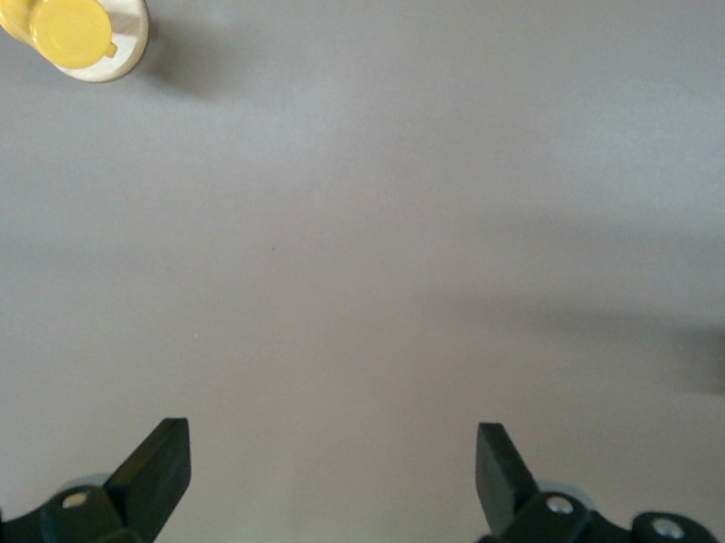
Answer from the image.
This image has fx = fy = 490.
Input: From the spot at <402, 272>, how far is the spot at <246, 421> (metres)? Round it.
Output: 0.29
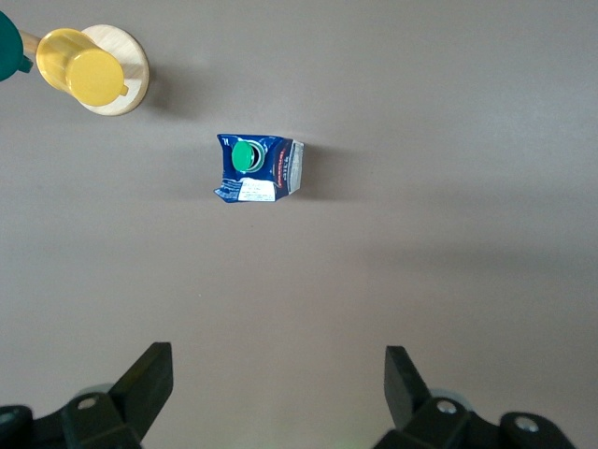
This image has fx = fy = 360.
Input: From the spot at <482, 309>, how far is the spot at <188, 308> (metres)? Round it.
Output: 0.49
